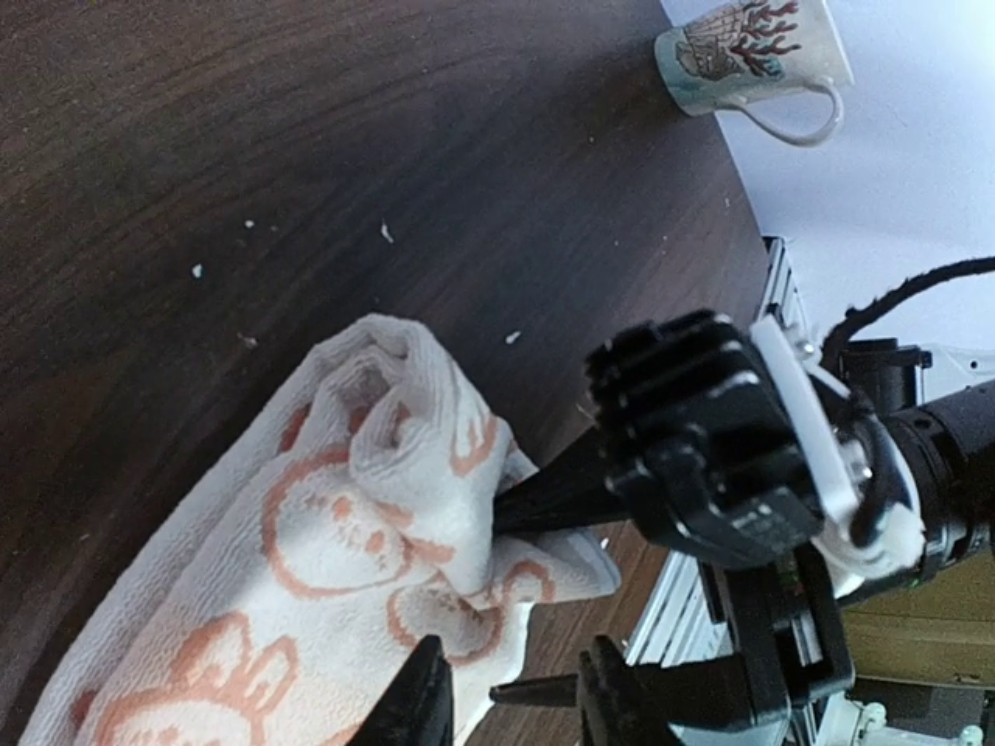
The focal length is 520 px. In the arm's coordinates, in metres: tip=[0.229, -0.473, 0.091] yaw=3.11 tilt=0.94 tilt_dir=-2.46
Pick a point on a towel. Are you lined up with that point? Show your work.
Towel: pixel (333, 543)
Going straight down, the gripper lands at: (355, 594)
Error right in the picture ≈ -0.011 m
Error up in the picture ≈ 0.017 m
Picture right, in the arm's axes = (cos(yaw), sin(yaw)) = (cos(3.11), sin(3.11)) = (-1.000, 0.032)
Picture up, in the arm's axes = (-sin(yaw), cos(yaw)) = (-0.032, -1.000)
Move = error right * picture right + error up * picture up = -0.011 * (-1.000, 0.032) + 0.017 * (-0.032, -1.000) = (0.010, -0.017) m
New position = tip + move = (0.229, -0.473) + (0.010, -0.017) = (0.239, -0.490) m
Length of the move = sqrt(0.010^2 + (-0.017)^2) = 0.01972 m
Lined up (within 0.02 m)? 0.01972 < 0.02, so yes
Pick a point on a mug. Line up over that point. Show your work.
Mug: pixel (751, 50)
Going straight down, the gripper lands at: (355, 594)
Error right in the picture ≈ 0.229 m
Error up in the picture ≈ 0.315 m
Picture right, in the arm's axes = (cos(yaw), sin(yaw)) = (cos(3.11), sin(3.11)) = (-1.000, 0.032)
Picture up, in the arm's axes = (-sin(yaw), cos(yaw)) = (-0.032, -1.000)
Move = error right * picture right + error up * picture up = 0.229 * (-1.000, 0.032) + 0.315 * (-0.032, -1.000) = (-0.239, -0.308) m
New position = tip + move = (0.229, -0.473) + (-0.239, -0.308) = (-0.010, -0.781) m
Length of the move = sqrt((-0.239)^2 + (-0.308)^2) = 0.390 m
Already lined up (within 0.02 m)? 0.390 >= 0.02, so no
